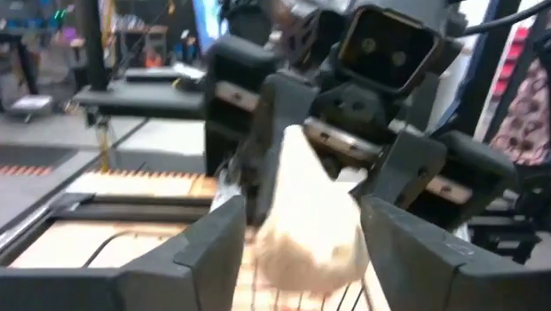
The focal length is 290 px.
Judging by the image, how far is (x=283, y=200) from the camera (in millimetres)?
103

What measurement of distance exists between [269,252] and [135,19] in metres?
5.33

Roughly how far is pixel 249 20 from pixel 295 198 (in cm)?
43.2

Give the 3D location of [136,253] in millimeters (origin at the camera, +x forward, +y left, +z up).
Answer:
(467, 227, -160)

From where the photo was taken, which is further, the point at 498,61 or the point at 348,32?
the point at 498,61

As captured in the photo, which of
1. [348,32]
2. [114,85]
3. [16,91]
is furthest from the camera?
[16,91]

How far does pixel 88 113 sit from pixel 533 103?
9.246ft

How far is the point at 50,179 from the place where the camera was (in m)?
2.27

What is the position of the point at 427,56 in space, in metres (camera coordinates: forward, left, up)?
(0.151, -0.081, 0.053)

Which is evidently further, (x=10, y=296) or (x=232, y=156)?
(x=232, y=156)

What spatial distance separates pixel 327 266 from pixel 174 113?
81.4 centimetres

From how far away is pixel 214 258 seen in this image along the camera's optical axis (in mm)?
70

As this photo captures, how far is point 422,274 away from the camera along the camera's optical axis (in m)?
0.07

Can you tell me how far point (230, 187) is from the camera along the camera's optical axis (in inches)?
25.60

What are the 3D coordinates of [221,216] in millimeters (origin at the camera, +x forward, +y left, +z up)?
(85, 16, -18)

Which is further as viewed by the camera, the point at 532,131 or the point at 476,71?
the point at 532,131

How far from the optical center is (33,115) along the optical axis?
344.8 cm

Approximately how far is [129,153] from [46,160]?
0.67 meters

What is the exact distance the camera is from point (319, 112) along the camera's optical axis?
17.6 cm

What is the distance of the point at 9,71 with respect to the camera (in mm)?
3592

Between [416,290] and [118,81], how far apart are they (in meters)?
1.11

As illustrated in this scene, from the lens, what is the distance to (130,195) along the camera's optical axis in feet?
1.98

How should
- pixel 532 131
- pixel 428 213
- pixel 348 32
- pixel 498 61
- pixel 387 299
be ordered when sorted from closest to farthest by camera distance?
pixel 387 299
pixel 348 32
pixel 428 213
pixel 498 61
pixel 532 131
